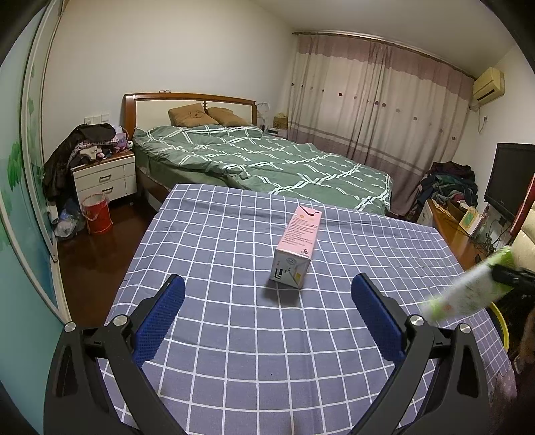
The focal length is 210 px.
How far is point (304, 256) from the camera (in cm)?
21.1
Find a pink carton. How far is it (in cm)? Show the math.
Location: (294, 250)
Opposite edges: (279, 240), (312, 251)
Apparent span = sqrt((312 - 279)**2 + (251 - 240)**2) = 35 px
Real span ~ 3.8 cm
Distance from the camera = focal length * real span / apparent span = 210 * 3.8 / 35 = 22.8 cm
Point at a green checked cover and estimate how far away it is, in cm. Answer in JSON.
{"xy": [240, 157], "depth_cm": 133.9}
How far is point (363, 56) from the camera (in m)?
2.06
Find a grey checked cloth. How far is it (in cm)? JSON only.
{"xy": [255, 354], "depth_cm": 15.5}
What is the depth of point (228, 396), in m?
0.12
